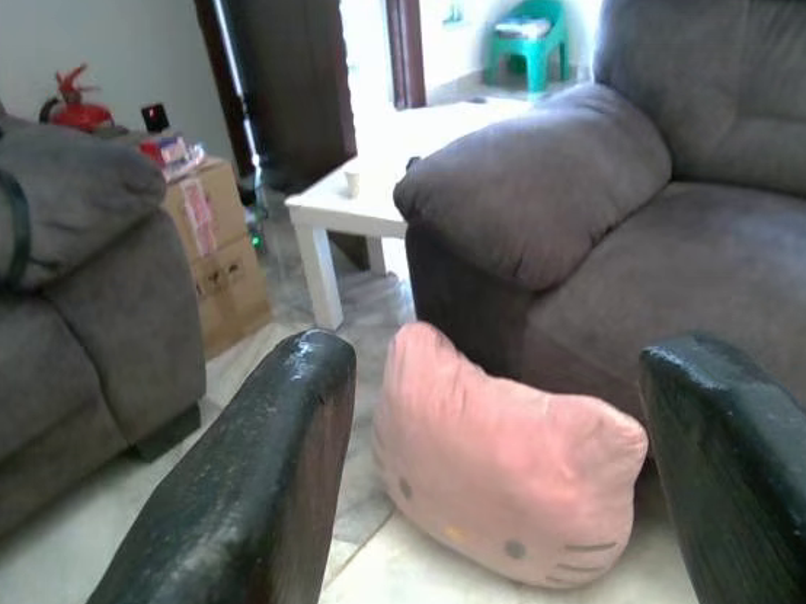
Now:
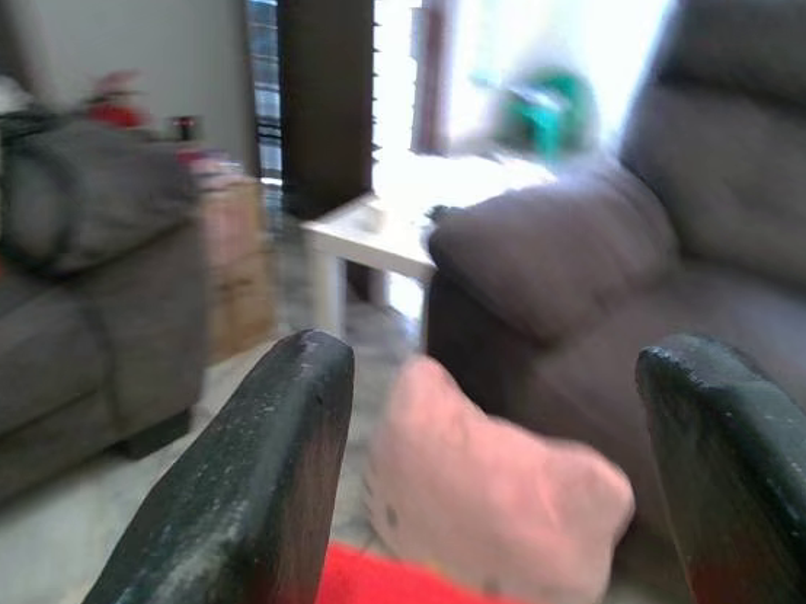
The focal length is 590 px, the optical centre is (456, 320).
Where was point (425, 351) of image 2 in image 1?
[416, 316]
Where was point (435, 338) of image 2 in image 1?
[423, 301]
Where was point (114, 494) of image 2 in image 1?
[132, 497]
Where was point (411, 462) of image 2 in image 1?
[415, 432]
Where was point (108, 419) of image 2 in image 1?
[111, 427]
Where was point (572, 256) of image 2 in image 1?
[555, 195]
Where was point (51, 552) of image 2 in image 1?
[77, 563]
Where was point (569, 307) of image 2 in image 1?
[558, 251]
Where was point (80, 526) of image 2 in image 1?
[102, 534]
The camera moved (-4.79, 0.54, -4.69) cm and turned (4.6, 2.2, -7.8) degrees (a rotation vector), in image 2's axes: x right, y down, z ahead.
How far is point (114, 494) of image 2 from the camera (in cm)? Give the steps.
In image 1: (132, 497)
Lens distortion: small
Without the rotation = (132, 497) rotated by (-4.6, -2.2, 7.8) degrees = (68, 505)
Parallax in x = 68 - 114 = -46 px
Pixels from centre = 68 - 456 = -388 px
Depth = (focal length * move right - pixels from centre * move ahead) / parallax = (590 * (-4.79) - (-388) * (-4.69)) / (-46) = (-2826.1 - 1819.72) / (-46) = -4645.82 / (-46) = 101.0 cm
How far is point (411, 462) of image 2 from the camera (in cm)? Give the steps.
In image 1: (415, 432)
Lens distortion: small
Without the rotation = (415, 432) rotated by (-4.6, -2.2, 7.8) degrees = (373, 474)
Parallax in x = 373 - 411 = -38 px
Pixels from centre = 373 - 456 = -83 px
Depth = (focal length * move right - pixels from centre * move ahead) / parallax = (590 * (-4.79) - (-83) * (-4.69)) / (-38) = (-2826.1 - 389.27) / (-38) = -3215.37 / (-38) = 84.6 cm
